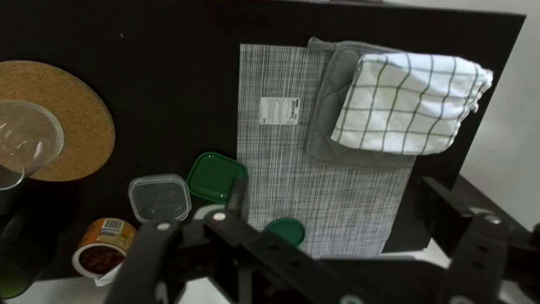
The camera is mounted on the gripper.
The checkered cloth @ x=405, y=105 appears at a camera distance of 475 mm.
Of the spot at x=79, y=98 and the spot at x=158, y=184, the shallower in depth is the spot at x=79, y=98.
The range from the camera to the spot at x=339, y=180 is 570 mm.
